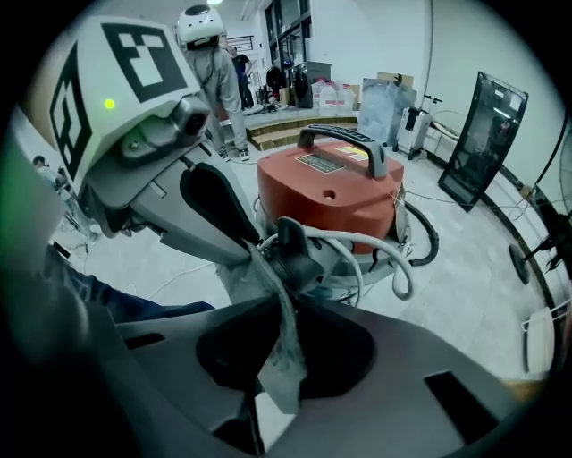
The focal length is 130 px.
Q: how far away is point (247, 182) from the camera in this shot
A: 96.7 centimetres
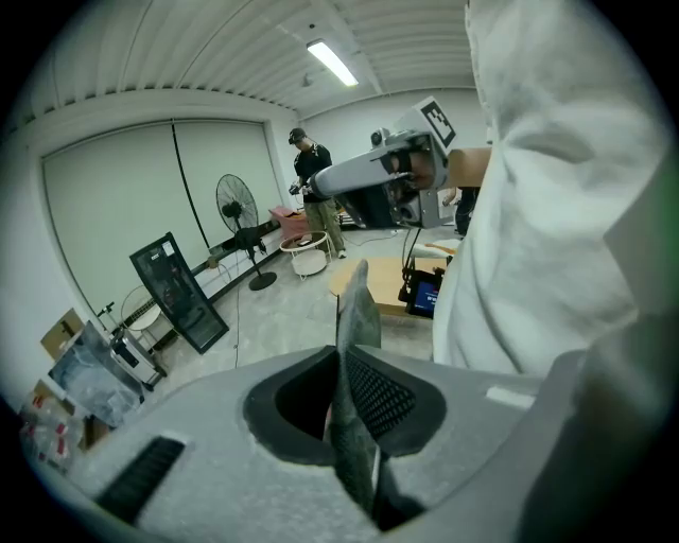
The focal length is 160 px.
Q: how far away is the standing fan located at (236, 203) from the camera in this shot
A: 163.3 centimetres
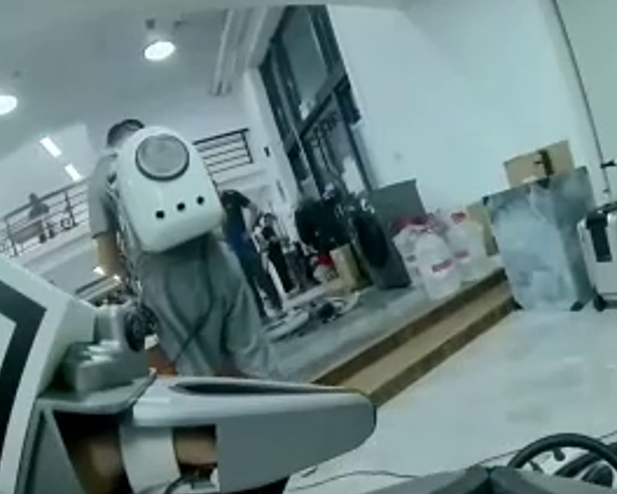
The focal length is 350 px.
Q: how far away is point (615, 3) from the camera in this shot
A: 140.1 centimetres
